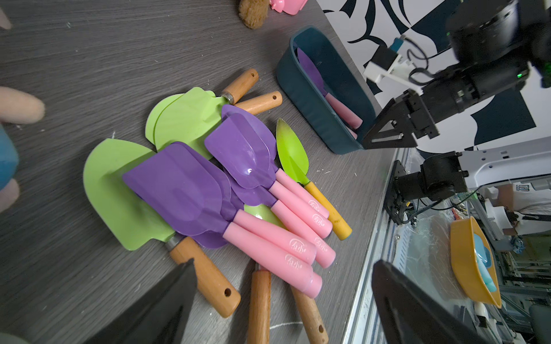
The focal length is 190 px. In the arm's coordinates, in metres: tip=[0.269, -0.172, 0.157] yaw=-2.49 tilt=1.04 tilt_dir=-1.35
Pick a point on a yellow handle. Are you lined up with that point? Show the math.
Yellow handle: pixel (341, 228)
Where the gripper would land if lowered straight down: (210, 268)
Error right in the image ~ 0.193 m
Error up in the image ~ 0.047 m
Image right, in the arm's axes = (cos(yaw), sin(yaw)) = (cos(-2.49), sin(-2.49)) = (-0.795, -0.606)
Image up, in the arm's axes = (-sin(yaw), cos(yaw)) = (0.606, -0.795)
Move = error right * image right + error up * image up = 0.193 * (-0.795, -0.606) + 0.047 * (0.606, -0.795) = (-0.125, -0.154) m
Target = tip + move = (0.269, -0.172) + (-0.125, -0.154) = (0.144, -0.326) m
Distance to move = sqrt((-0.125)**2 + (-0.154)**2) = 0.198 m
Lined up (within 0.02 m)? 0.198 >= 0.02, so no
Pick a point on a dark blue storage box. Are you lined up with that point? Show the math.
Dark blue storage box: pixel (297, 85)
Where the gripper would land if lowered straight down: (210, 268)
Error right in the image ~ 0.108 m
Error up in the image ~ 0.267 m
Image right, in the arm's axes = (cos(yaw), sin(yaw)) = (cos(-2.49), sin(-2.49)) = (-0.795, -0.606)
Image up, in the arm's axes = (-sin(yaw), cos(yaw)) = (0.606, -0.795)
Move = error right * image right + error up * image up = 0.108 * (-0.795, -0.606) + 0.267 * (0.606, -0.795) = (0.076, -0.278) m
Target = tip + move = (0.269, -0.172) + (0.076, -0.278) = (0.345, -0.450) m
Distance to move = sqrt(0.076**2 + (-0.278)**2) = 0.288 m
Lined up (within 0.02 m)? 0.288 >= 0.02, so no
